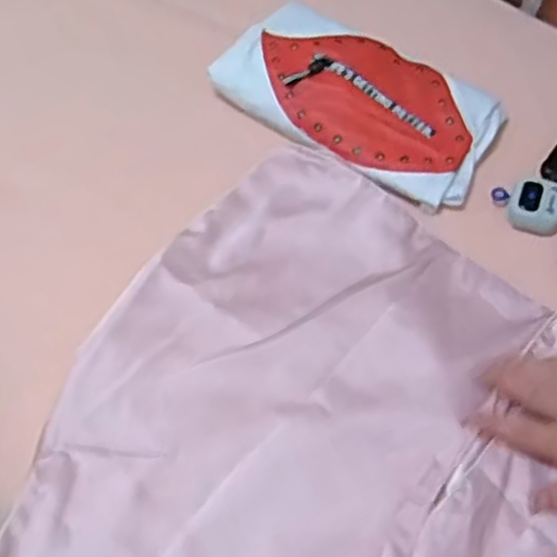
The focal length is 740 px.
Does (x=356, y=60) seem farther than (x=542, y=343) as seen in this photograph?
Yes

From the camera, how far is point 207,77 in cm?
77.4

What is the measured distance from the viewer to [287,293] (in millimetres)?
677

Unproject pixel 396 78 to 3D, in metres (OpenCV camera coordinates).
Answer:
(0.118, -0.201, 0.766)

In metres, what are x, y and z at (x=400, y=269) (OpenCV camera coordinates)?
(0.110, -0.007, 0.676)

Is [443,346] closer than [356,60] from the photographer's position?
Yes

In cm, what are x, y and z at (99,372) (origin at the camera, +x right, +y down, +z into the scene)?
(-15.6, 8.3, 63.3)

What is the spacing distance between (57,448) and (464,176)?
0.45m

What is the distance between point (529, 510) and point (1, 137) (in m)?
0.60

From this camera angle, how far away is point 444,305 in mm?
662

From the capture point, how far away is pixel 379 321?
64.1 cm

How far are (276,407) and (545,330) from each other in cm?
24.1

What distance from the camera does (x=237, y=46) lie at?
0.78 metres

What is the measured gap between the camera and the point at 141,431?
1.969 ft

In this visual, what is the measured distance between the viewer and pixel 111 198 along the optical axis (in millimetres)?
746

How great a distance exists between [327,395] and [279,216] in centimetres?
19.3

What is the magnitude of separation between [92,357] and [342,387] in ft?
0.72

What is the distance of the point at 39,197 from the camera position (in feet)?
2.43

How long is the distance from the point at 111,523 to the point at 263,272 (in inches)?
10.19

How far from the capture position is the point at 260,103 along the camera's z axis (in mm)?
762

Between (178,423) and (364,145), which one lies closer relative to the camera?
(178,423)
